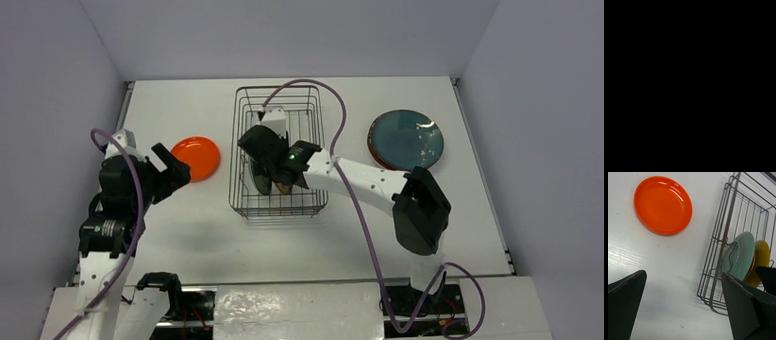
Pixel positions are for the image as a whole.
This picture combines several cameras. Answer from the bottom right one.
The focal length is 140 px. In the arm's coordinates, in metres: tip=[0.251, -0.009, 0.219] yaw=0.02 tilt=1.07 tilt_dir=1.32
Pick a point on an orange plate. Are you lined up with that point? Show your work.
Orange plate: at (663, 204)
Going straight down, the gripper lands at: (647, 275)
Error right in the image ≈ 0.028 m
Error up in the image ≈ 0.182 m
Image right, in the arm's axes = (cos(yaw), sin(yaw)) = (cos(0.02), sin(0.02)) = (1.000, 0.020)
Image up, in the arm's axes = (-sin(yaw), cos(yaw)) = (-0.020, 1.000)
Move = error right × image right + error up × image up = 0.028 × (1.000, 0.020) + 0.182 × (-0.020, 1.000) = (0.024, 0.183) m
Goal = tip + move = (0.251, -0.009) + (0.024, 0.183) = (0.275, 0.174) m
Distance to move = √(0.024² + 0.183²) = 0.185 m
Lined up (within 0.02 m)? 0.185 ≥ 0.02, so no
